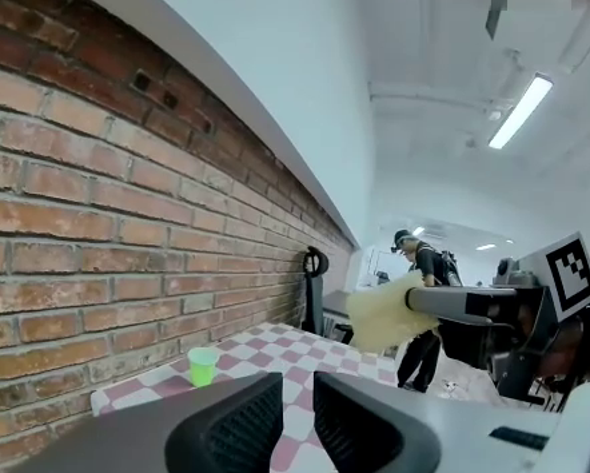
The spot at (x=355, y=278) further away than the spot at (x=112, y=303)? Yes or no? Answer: yes
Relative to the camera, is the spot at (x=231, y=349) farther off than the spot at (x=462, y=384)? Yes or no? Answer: no
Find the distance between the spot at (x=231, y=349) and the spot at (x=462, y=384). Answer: 296.4cm
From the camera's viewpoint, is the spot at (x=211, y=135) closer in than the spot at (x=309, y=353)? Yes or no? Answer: yes
